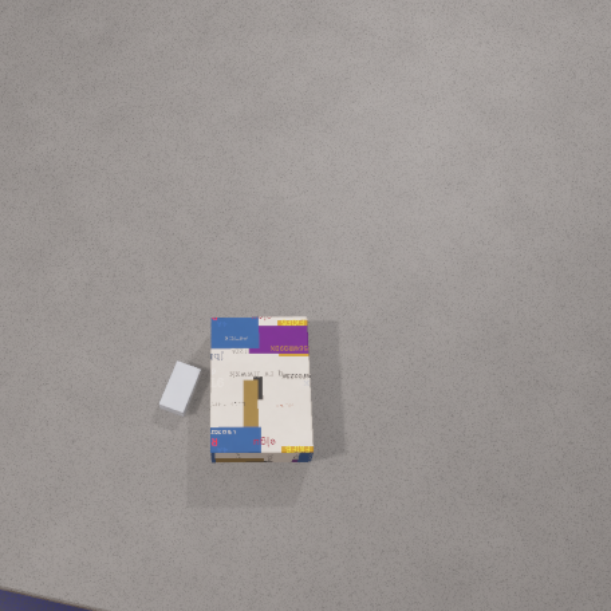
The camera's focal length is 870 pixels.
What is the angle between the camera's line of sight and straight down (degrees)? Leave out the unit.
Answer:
25
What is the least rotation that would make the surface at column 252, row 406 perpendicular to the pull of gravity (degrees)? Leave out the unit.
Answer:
0
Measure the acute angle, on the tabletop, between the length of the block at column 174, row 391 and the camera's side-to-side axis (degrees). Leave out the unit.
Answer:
72
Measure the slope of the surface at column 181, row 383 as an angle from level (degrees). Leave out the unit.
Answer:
0
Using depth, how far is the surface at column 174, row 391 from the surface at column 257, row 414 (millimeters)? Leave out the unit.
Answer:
92
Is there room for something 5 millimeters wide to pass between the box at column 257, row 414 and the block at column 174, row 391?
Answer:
yes
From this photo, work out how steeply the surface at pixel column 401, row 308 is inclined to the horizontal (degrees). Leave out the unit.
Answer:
0
